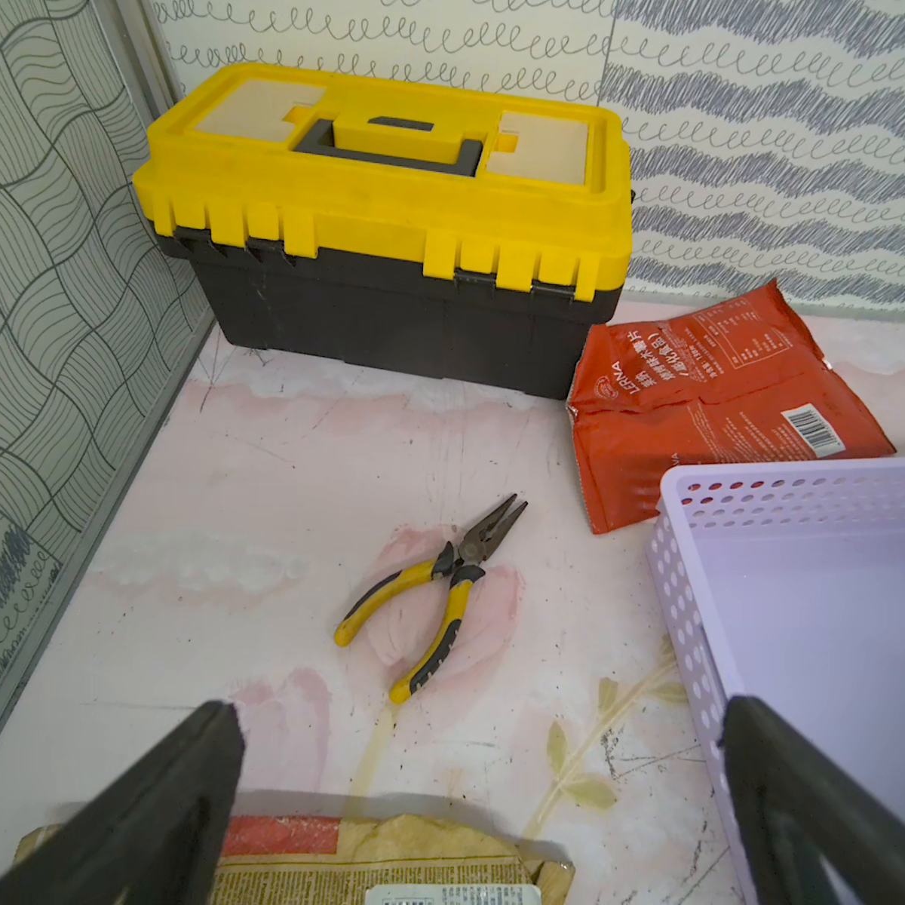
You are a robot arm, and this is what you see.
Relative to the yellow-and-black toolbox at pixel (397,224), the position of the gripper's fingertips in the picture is lower.
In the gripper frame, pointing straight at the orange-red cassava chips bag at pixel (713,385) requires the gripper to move down.
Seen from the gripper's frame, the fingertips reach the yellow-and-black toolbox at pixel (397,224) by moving 5.7 cm left, 5.5 cm up and 30.5 cm forward.
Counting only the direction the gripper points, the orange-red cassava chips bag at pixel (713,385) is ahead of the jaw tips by 37.5 cm.
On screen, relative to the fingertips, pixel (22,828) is lower.
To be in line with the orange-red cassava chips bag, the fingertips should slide 21.4 cm right.
